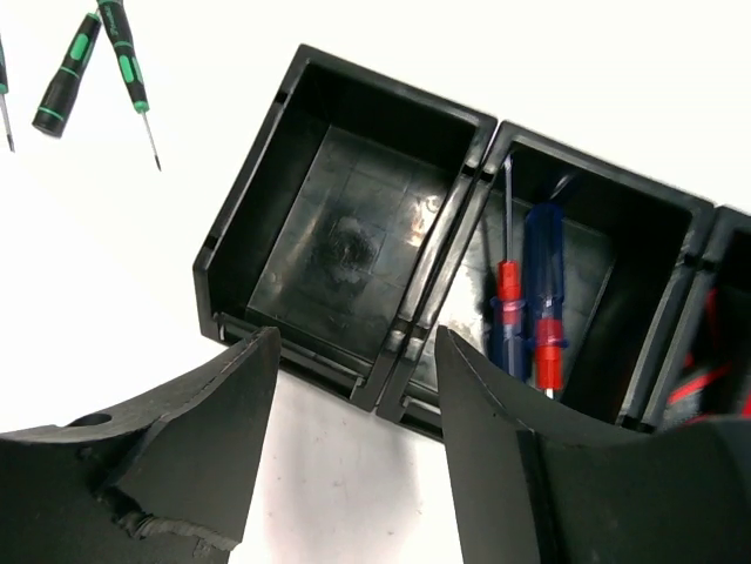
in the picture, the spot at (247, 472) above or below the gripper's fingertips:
below
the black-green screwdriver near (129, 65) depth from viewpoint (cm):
33.5
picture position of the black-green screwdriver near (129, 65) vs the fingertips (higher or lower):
higher
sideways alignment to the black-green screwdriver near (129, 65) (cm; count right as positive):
-17.7
